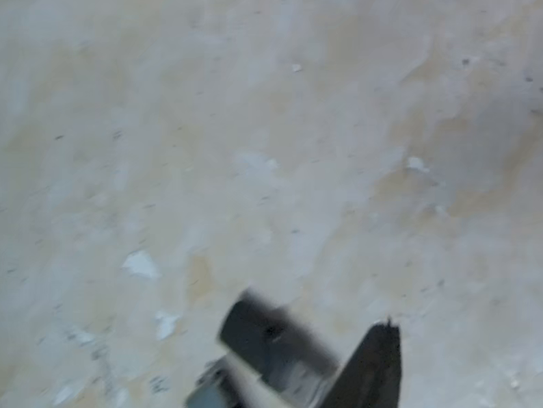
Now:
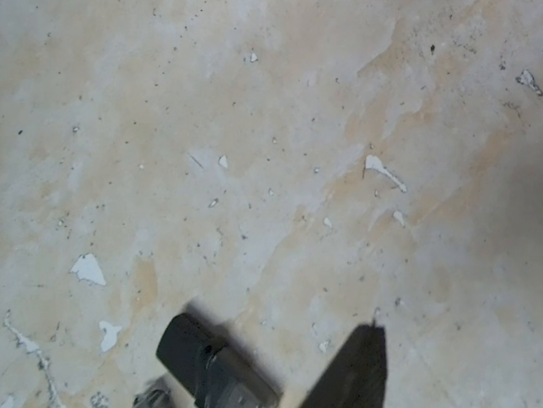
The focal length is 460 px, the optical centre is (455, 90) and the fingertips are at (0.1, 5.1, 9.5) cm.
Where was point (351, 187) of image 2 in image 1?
[395, 185]
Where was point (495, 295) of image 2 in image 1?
[528, 274]
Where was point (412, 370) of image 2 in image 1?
[456, 341]
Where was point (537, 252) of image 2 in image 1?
out of view
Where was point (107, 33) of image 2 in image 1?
[146, 43]
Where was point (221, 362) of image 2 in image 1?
[283, 341]
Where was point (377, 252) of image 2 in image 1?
[421, 241]
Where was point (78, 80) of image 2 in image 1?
[118, 87]
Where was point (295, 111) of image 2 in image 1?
[338, 117]
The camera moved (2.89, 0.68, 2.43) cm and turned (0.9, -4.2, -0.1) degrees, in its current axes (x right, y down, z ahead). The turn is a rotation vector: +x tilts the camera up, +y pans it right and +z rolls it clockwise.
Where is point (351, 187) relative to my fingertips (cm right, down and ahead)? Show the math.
In image 1: (395, 185)
Lens distortion: small
Without the rotation = (395, 185) rotated by (-0.9, 4.2, 0.1) degrees = (429, 192)
Parallax in x = 429 - 351 = 78 px
Pixels from centre = 429 - 455 = -26 px
Depth = (focal length * move right - pixels from centre * move ahead) / parallax = (460 * 2.89 - (-26) * 2.43) / 78 = (1329.4 - (-63.18)) / 78 = 1392.58 / 78 = 17.9 cm
Right of the camera ~ -4.0 cm
Down from the camera ~ 3.5 cm
Offset = (right, down, depth) - fingertips = (-4.0, 3.5, 17.9) - (0.1, 5.1, 9.5) = (-4.1, -1.6, 8.4) cm
Would the fingertips close on that exact spot? no
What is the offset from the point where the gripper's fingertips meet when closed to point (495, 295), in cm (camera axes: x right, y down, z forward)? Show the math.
In image 1: (528, 274)
Lens distortion: small
Without the rotation = (528, 274) rotated by (-0.9, 4.2, 0.1) degrees = (563, 285)
Parallax in x = 563 - 495 = 68 px
Pixels from centre = 563 - 455 = 108 px
Depth = (focal length * move right - pixels from centre * move ahead) / parallax = (460 * 2.89 - 108 * 2.43) / 68 = (1329.4 - 262.44) / 68 = 1066.96 / 68 = 15.7 cm
Right of the camera ~ 1.4 cm
Down from the camera ~ 6.5 cm
Offset = (right, down, depth) - fingertips = (1.4, 6.5, 15.7) - (0.1, 5.1, 9.5) = (1.3, 1.4, 6.2) cm
Would the fingertips close on that exact spot? no
